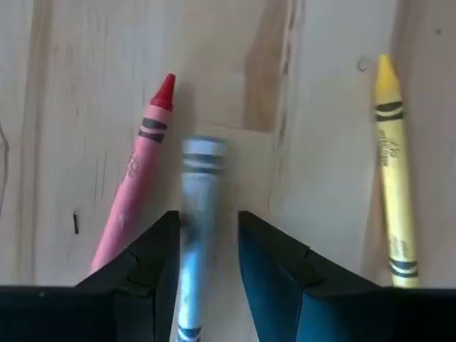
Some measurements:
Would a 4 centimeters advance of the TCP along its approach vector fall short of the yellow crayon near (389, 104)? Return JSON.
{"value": false}
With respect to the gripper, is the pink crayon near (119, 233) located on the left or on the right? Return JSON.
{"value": "left"}
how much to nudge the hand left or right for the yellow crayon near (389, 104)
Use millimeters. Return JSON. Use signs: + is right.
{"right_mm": 67}
